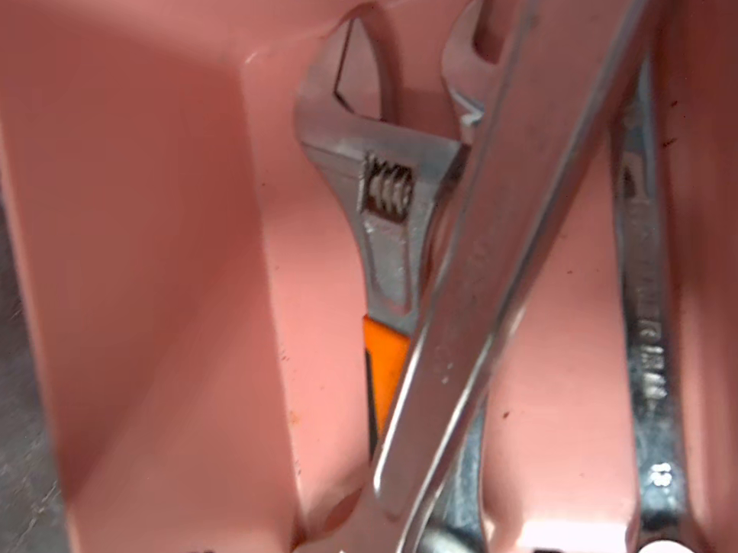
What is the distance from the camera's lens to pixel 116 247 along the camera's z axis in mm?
147

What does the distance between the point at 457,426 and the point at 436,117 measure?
89 millimetres

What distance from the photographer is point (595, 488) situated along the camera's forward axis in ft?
0.50

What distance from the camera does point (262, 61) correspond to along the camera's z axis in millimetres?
188

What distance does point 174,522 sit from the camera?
0.15 m

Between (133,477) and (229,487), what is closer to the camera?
(133,477)

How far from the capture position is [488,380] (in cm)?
11.7

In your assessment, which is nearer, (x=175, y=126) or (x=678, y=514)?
(x=678, y=514)

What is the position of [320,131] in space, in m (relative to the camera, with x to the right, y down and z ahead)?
(-0.015, -0.042, 0.162)

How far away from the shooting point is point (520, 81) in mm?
97

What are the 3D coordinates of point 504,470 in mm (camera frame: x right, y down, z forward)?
(44, 59, 165)

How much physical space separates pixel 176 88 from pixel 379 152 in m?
0.07

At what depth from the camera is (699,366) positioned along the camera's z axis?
138mm

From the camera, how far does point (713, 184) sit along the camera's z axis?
0.436 feet

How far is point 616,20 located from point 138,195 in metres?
0.13

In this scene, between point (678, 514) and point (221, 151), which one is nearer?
point (678, 514)

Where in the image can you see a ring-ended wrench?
[649, 335]

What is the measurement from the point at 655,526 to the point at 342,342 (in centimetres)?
10.9

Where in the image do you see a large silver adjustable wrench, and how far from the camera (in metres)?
[514,201], 0.101 metres
